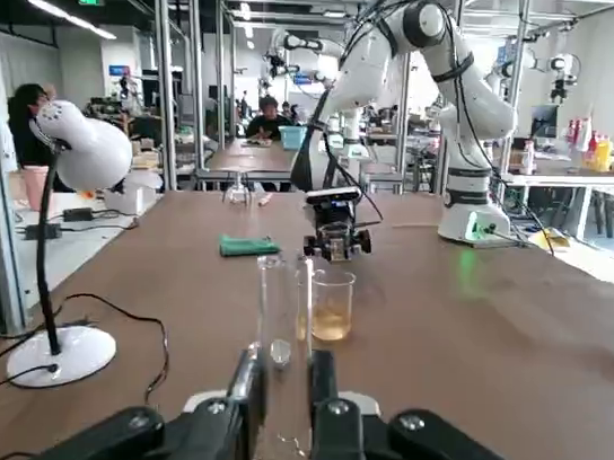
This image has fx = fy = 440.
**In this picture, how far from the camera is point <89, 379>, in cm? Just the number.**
59.0

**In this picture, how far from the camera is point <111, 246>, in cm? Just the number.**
113.3

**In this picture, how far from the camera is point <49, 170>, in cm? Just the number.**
56.0

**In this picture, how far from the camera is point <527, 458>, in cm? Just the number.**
46.8

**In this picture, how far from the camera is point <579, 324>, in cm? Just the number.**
77.0

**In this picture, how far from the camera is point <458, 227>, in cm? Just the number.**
123.1

